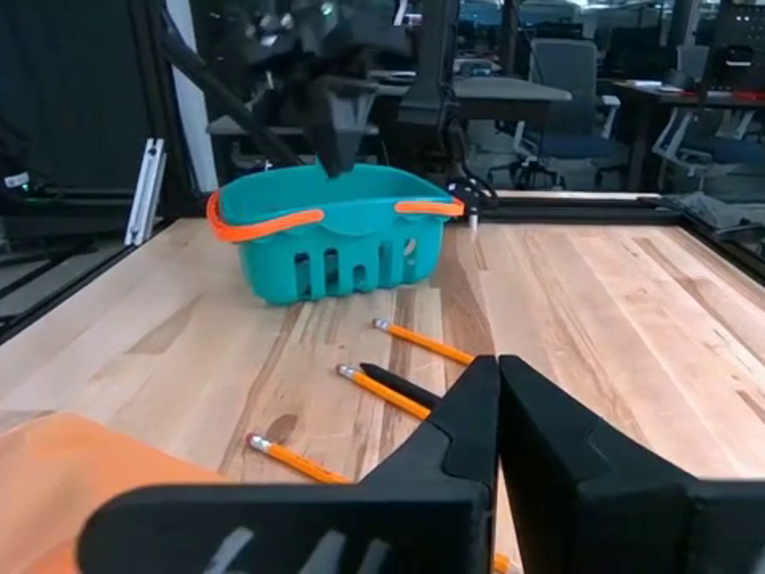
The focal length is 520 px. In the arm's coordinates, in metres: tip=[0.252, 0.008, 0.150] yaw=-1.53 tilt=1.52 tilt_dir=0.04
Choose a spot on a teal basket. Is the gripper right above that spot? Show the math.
Teal basket: at (338, 239)
Where the gripper would land: below the picture
Offset right in the picture ≈ -0.108 m
Offset up in the picture ≈ 0.350 m
Picture right, in the arm's axes = (cos(yaw), sin(yaw)) = (cos(-1.53), sin(-1.53)) = (0.041, -0.999)
Picture up, in the arm's axes = (-sin(yaw), cos(yaw)) = (0.999, 0.041)
Move = offset right × picture right + offset up × picture up = -0.108 × (0.041, -0.999) + 0.350 × (0.999, 0.041) = (0.345, 0.122) m
New position = tip + move = (0.252, 0.008) + (0.345, 0.122) = (0.597, 0.130) m
Distance to move = √(0.345² + 0.122²) = 0.366 m
Lined up (within 0.02 m)? 0.366 ≥ 0.02, so no
